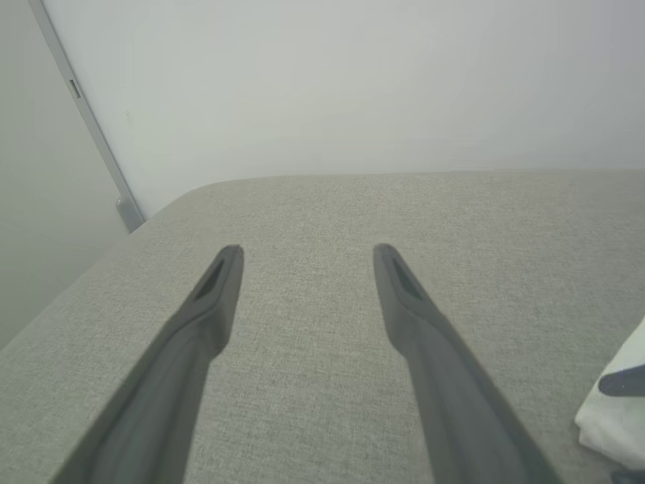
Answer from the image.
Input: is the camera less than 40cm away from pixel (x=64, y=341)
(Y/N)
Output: Y
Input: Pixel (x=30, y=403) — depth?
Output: 22.7cm
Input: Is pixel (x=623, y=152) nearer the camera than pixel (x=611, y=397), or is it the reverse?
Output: pixel (x=611, y=397)
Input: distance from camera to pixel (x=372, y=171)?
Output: 65.3cm
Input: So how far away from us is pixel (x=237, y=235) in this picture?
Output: 35.5cm
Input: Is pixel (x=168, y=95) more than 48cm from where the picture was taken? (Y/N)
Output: Y
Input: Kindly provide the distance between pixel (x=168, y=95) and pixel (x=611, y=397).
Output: 78.2cm
